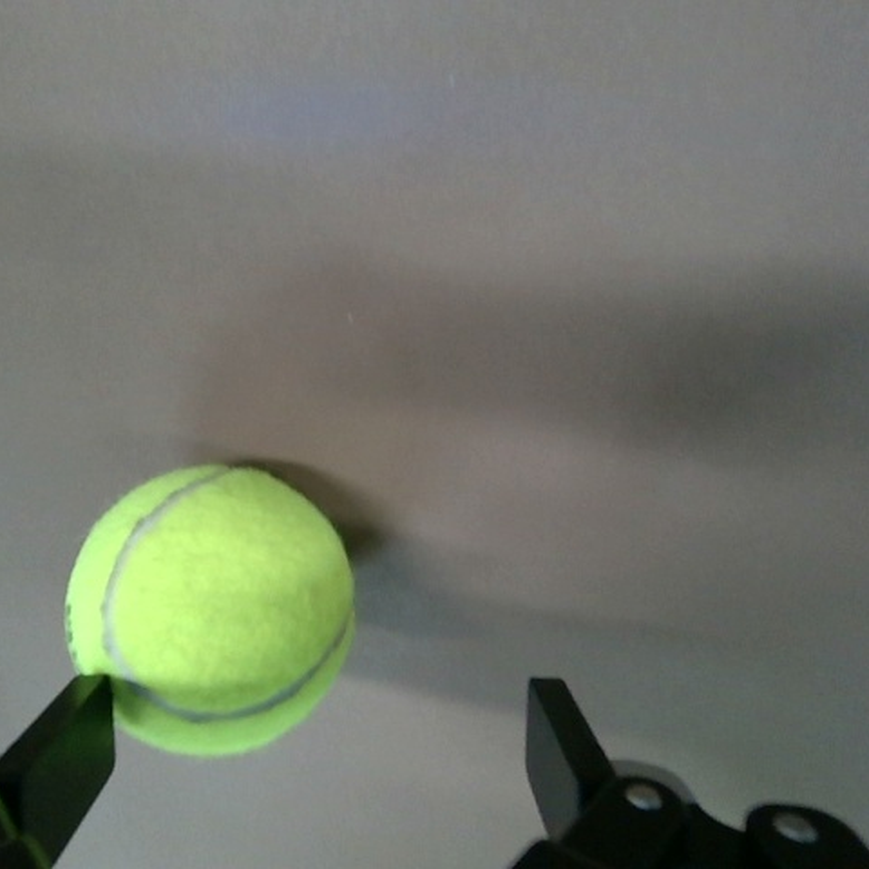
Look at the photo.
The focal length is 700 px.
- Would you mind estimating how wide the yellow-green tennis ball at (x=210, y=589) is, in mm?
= 61
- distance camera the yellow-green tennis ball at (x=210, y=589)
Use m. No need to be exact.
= 0.14
